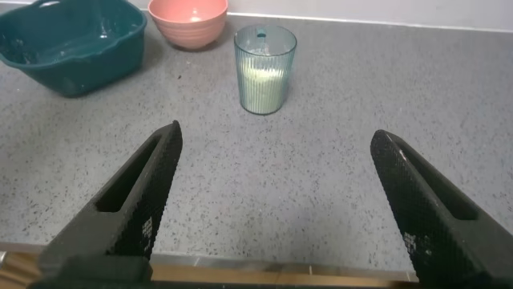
* **depth order the dark teal tray vs the white powder - farther:** the dark teal tray
* **width of the white powder:** 53mm
* **Distance (the grey speckled tabletop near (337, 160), the dark teal tray near (71, 44)):** 526mm
